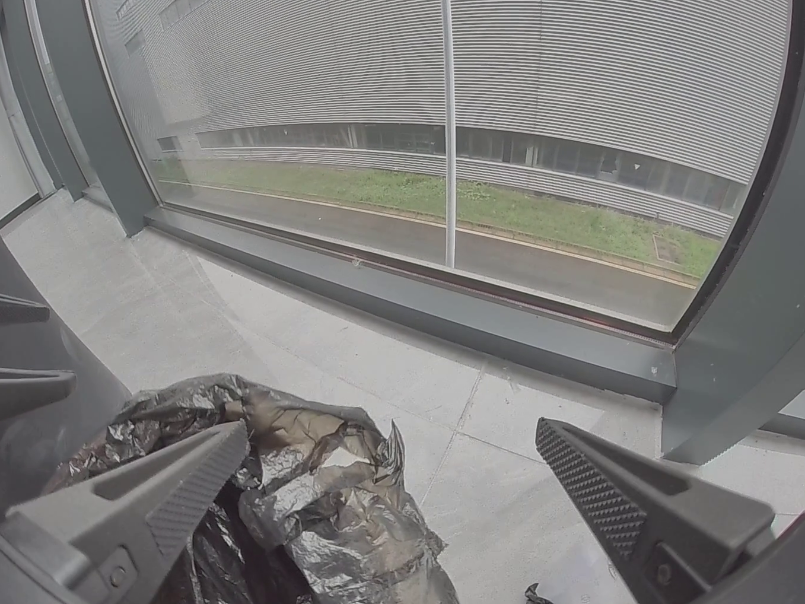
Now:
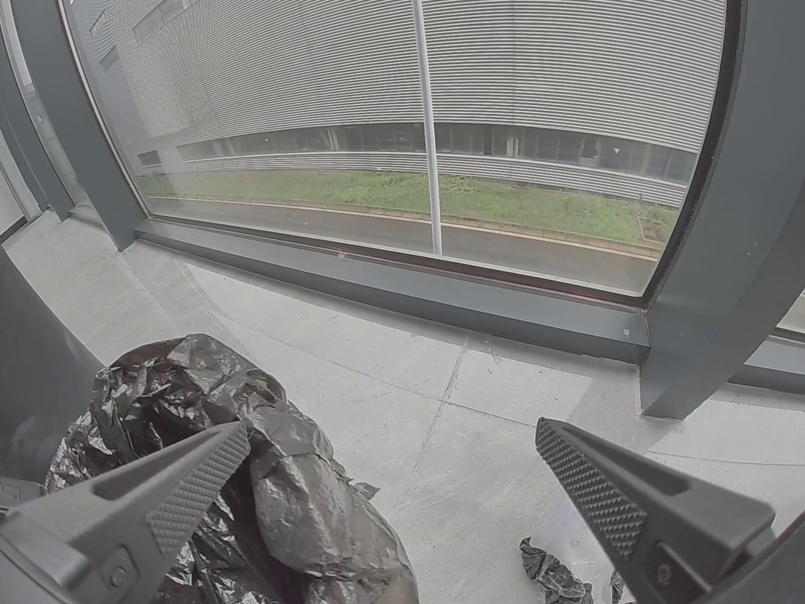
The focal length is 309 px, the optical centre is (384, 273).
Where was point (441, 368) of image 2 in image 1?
[455, 394]
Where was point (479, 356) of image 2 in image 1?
[496, 384]
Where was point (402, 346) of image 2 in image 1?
[415, 366]
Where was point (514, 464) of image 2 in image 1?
[525, 503]
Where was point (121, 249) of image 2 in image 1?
[130, 235]
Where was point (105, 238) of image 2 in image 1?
[115, 222]
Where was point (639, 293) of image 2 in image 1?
[669, 328]
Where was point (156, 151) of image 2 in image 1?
[174, 137]
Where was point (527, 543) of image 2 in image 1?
[533, 590]
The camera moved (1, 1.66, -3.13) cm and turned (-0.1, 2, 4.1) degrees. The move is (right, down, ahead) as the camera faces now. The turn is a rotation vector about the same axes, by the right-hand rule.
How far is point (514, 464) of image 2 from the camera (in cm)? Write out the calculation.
In image 1: (525, 503)
Lens distortion: too large to triangulate
Depth ≈ 31.1 cm
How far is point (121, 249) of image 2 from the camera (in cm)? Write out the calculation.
In image 1: (130, 235)
Lens distortion: too large to triangulate
Depth ≈ 87.3 cm
